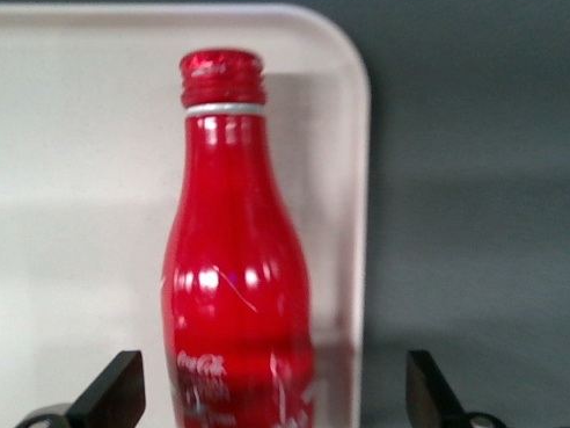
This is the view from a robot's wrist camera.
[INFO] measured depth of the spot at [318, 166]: 0.179 m.
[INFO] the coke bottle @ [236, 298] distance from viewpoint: 0.139 m.
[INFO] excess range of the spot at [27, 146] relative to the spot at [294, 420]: 0.035 m.
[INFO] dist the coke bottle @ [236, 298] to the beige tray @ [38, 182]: 0.107 m.
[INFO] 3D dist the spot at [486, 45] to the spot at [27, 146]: 0.190 m.
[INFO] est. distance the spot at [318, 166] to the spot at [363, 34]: 0.055 m.
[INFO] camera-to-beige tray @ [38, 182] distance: 0.187 m.
